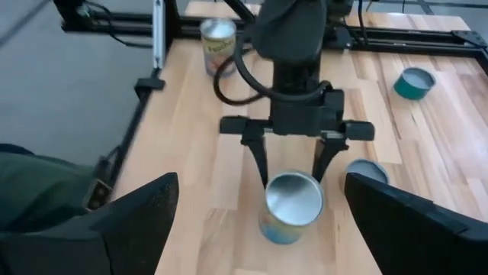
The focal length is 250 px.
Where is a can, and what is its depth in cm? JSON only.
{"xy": [293, 193], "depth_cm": 28.4}
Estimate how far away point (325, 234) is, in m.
0.35
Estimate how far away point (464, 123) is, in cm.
47.5
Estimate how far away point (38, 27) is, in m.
2.21
